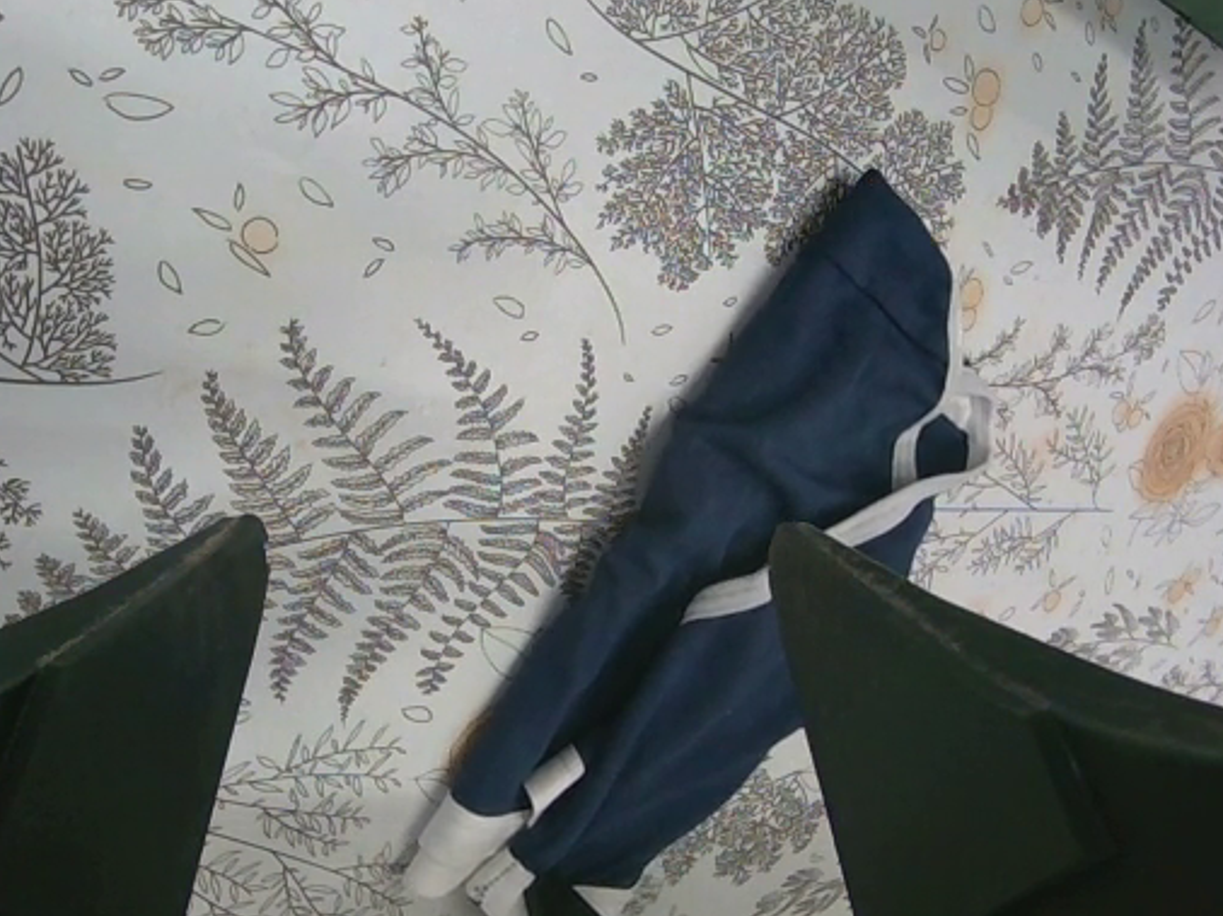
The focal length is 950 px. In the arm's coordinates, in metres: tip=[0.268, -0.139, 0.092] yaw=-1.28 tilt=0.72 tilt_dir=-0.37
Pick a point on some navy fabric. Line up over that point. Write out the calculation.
Navy fabric: at (670, 709)
Where the gripper would land: (362, 413)
Gap right in the picture ≈ 0.076 m
Gap up in the picture ≈ -0.092 m
Picture right, in the arm's axes = (cos(yaw), sin(yaw)) = (cos(-1.28), sin(-1.28)) = (0.287, -0.958)
Picture up, in the arm's axes = (-sin(yaw), cos(yaw)) = (0.958, 0.287)
Move = gap right · picture right + gap up · picture up = 0.076 · (0.287, -0.958) + (-0.092) · (0.958, 0.287) = (-0.066, -0.099) m
New position = tip + move = (0.268, -0.139) + (-0.066, -0.099) = (0.202, -0.238) m
Length of the move = √((-0.066)² + (-0.099)²) = 0.119 m
Lined up to begin with (within 0.02 m)? 0.119 ≥ 0.02, so no
